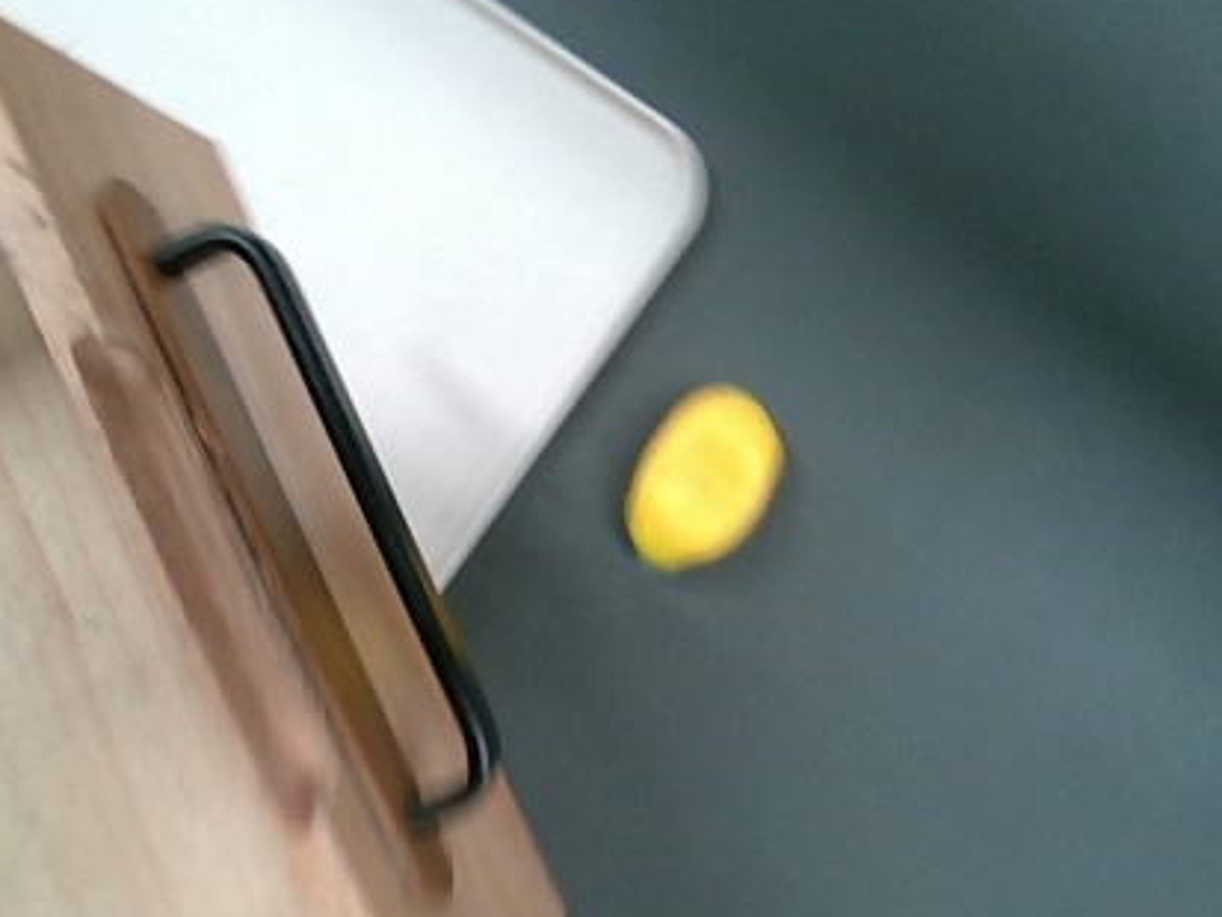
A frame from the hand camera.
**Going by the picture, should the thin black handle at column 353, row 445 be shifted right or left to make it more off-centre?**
Left

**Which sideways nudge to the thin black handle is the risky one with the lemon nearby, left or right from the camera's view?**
Right

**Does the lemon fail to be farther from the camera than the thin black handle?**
No

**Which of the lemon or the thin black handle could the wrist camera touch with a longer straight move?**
The lemon

